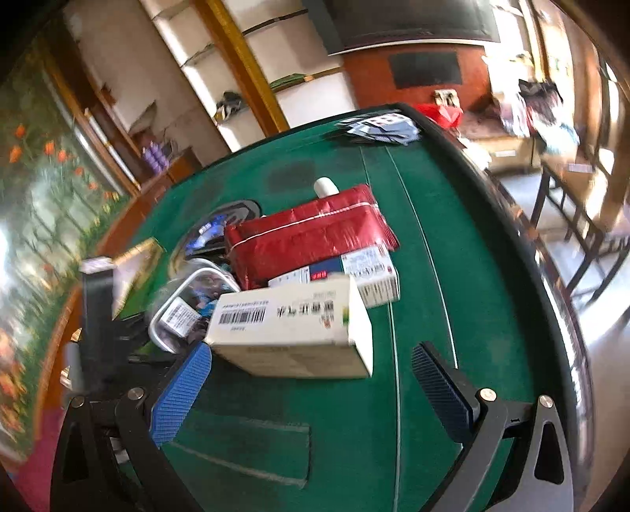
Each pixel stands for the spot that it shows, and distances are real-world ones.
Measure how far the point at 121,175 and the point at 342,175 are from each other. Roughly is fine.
153 cm.
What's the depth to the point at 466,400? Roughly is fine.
6 cm.
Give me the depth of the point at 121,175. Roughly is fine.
110 cm.
